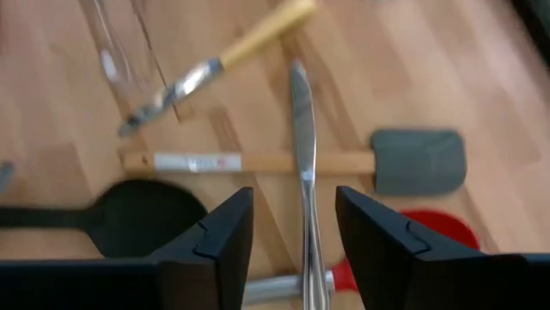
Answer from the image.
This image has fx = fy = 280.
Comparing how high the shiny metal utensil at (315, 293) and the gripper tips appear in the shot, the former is lower.
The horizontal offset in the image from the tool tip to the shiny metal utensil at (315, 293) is 2.3 cm to the right.
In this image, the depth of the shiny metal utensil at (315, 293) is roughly 23.0 cm.
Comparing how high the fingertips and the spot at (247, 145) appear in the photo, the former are lower.
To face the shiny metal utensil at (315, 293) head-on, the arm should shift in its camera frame down.
